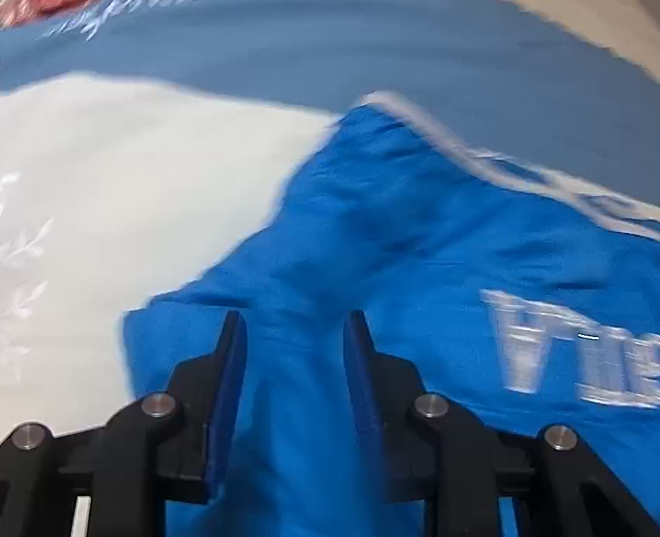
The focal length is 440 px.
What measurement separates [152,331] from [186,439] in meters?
0.094

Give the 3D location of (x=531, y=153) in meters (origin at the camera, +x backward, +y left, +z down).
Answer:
(-0.321, -0.167, -0.090)

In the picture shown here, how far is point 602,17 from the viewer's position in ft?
1.873

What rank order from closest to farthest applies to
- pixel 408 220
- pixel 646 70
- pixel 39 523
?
pixel 39 523
pixel 408 220
pixel 646 70

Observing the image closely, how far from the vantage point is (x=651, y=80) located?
50.1 centimetres

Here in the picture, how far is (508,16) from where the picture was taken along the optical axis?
437mm

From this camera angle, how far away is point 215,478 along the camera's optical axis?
7.1cm

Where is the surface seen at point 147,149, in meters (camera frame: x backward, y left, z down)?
(-0.243, 0.112, -0.072)

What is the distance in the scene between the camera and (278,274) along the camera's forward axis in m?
0.168

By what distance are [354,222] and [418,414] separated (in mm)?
112

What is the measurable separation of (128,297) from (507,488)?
197 mm

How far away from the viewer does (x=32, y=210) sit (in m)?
0.212

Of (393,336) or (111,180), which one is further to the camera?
(111,180)

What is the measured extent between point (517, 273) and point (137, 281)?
197 millimetres

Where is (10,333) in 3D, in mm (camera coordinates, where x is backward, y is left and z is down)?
(-186, 170, 40)

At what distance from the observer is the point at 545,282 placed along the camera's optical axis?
211mm

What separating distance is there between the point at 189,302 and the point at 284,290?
0.038 m

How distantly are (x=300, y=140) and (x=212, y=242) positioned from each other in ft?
0.304

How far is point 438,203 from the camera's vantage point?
20.8 cm

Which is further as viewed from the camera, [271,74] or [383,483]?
[271,74]

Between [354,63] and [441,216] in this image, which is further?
[354,63]

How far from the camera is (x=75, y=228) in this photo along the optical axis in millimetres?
215

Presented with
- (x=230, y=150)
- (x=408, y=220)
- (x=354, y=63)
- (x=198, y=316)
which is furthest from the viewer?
(x=354, y=63)
